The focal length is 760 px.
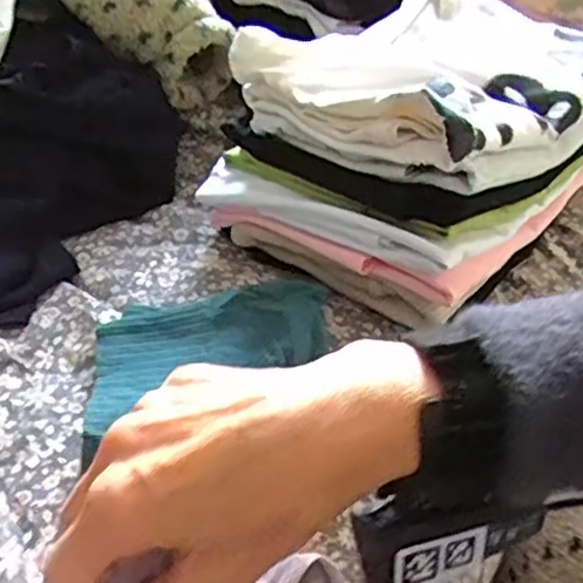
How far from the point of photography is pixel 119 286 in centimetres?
54.6

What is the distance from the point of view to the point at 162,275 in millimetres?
552

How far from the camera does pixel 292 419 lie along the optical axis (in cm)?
25.2

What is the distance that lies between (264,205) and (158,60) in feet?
0.620

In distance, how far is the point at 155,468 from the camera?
254 millimetres

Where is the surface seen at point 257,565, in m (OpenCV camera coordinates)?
(-0.011, 0.093, 0.259)

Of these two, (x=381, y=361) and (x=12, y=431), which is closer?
(x=381, y=361)

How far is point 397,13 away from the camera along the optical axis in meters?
0.616

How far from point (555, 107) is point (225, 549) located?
380 mm

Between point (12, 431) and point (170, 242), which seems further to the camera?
point (170, 242)

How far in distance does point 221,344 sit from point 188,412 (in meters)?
0.200

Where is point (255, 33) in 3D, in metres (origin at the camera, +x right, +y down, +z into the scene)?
(-0.024, -0.174, 0.515)

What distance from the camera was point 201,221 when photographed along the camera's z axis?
59.8 centimetres

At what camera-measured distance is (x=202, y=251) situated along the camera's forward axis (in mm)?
574

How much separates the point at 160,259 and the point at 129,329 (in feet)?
0.294

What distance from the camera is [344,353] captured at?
0.282 meters

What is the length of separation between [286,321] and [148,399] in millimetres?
191

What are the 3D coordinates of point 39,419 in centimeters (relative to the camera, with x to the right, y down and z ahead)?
(-15.1, 7.7, 46.4)

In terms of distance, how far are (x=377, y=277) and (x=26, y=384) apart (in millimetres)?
233

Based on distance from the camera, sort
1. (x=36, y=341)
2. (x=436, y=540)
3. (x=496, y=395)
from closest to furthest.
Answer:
(x=496, y=395)
(x=436, y=540)
(x=36, y=341)

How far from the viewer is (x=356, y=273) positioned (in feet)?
1.613

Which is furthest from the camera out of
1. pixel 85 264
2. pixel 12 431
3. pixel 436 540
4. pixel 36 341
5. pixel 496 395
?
pixel 85 264
